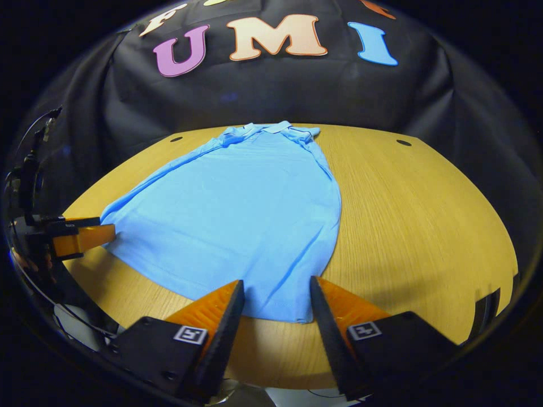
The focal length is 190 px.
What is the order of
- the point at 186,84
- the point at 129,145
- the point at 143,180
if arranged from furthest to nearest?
the point at 129,145
the point at 186,84
the point at 143,180

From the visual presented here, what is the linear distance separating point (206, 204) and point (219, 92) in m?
0.62

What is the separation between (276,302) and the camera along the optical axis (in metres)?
0.13

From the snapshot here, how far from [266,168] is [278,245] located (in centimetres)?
18.6

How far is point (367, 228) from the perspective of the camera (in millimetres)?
191

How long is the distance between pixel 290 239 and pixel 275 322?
99 mm

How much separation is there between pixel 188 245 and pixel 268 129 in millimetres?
476

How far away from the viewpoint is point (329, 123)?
2.017 feet

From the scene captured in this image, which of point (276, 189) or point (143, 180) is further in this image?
point (143, 180)

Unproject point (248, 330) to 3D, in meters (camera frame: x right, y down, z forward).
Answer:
(-0.020, 0.118, 0.113)

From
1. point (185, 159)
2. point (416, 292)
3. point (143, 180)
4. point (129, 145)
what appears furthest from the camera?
point (129, 145)

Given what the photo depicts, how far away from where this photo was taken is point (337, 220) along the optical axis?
20.3 centimetres

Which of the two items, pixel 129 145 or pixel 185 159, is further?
pixel 129 145

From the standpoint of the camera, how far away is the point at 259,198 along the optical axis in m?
0.25

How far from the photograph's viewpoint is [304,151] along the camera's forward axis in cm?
38.0

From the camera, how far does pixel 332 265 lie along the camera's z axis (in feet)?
0.52

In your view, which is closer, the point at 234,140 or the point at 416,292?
the point at 416,292

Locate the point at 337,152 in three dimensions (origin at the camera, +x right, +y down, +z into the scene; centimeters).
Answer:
(15.0, -13.2, 37.9)

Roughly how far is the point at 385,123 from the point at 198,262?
79.2 centimetres

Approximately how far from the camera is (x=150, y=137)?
700 mm

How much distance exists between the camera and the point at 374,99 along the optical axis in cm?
50.1

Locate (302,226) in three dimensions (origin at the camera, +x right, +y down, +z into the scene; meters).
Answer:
(0.036, 0.030, 0.202)

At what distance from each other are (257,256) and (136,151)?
98.3 cm
